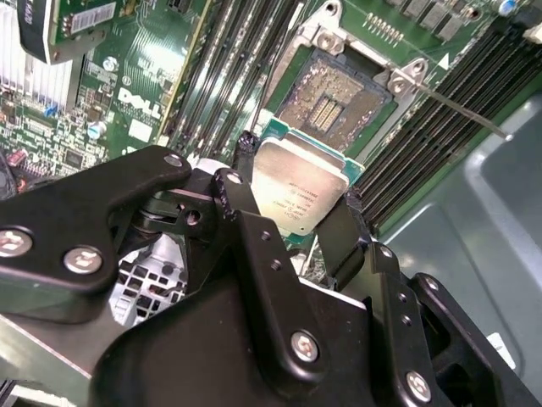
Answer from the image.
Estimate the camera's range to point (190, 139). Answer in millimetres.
207

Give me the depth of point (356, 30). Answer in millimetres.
169

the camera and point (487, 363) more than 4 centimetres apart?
Yep

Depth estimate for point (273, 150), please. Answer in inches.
5.3

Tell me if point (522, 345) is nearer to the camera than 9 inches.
Yep

